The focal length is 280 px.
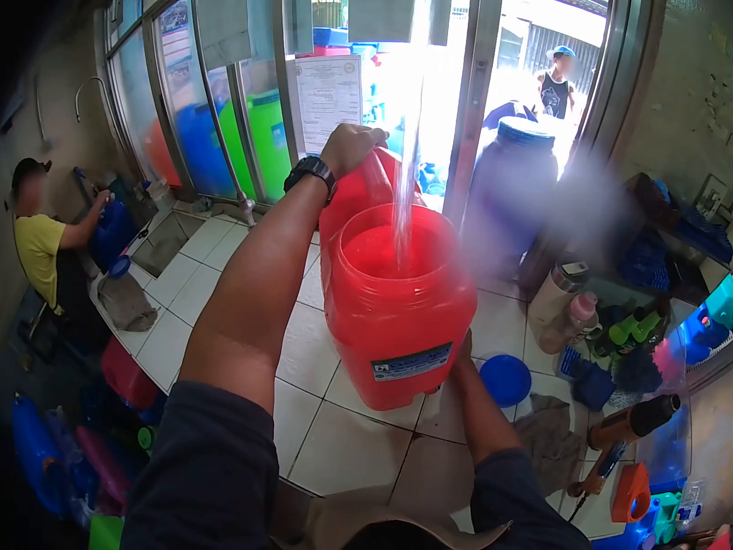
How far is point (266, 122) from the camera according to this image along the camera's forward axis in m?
0.76

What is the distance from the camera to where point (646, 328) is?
1.352 ft

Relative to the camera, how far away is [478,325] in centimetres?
63.4

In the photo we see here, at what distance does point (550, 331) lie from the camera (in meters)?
0.57

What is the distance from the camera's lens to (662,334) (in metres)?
0.38

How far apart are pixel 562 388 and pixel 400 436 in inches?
15.16

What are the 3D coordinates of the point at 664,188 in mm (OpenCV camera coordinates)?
(477, -146, 243)

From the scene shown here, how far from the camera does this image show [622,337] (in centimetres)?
45.0

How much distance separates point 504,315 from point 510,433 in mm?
352

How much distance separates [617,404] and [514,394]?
1.030 feet

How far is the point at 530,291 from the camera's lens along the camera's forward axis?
0.66 meters

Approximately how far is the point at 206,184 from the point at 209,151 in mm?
156

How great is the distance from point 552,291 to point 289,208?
557mm

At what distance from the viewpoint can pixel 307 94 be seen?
0.60m

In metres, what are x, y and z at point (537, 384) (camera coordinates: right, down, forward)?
(0.377, 0.251, 0.514)

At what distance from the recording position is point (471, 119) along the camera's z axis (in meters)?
0.47

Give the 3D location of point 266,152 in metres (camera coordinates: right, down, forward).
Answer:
(-0.336, -0.393, 0.815)
